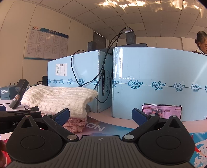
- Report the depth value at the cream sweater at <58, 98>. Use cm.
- 26.5 centimeters.
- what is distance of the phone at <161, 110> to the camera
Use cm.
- 28.3 centimeters.
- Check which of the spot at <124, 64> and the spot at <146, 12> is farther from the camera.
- The spot at <146, 12>.
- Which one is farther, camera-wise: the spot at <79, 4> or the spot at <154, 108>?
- The spot at <79, 4>.
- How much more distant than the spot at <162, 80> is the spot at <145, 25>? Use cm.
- 225.7 centimeters.
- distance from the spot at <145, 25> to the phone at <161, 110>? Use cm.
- 337.8 centimeters.
